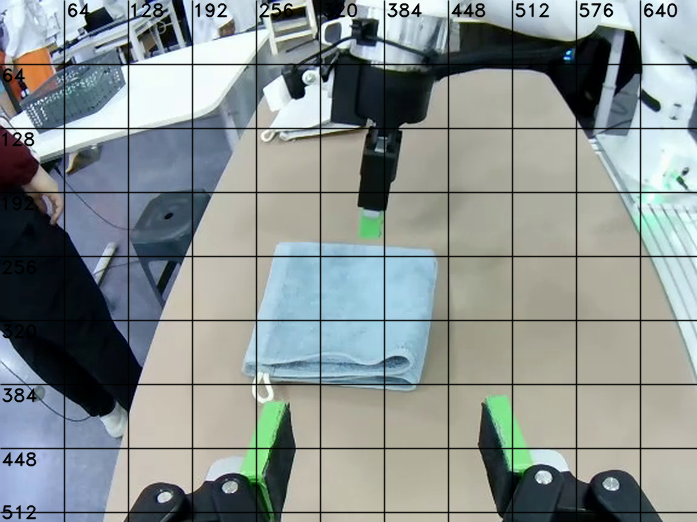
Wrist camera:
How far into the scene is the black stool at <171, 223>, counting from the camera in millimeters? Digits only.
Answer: 1338
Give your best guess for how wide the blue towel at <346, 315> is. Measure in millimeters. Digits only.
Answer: 179
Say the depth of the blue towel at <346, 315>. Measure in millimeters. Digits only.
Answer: 453
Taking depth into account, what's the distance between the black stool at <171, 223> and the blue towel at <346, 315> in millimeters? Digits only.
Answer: 1147
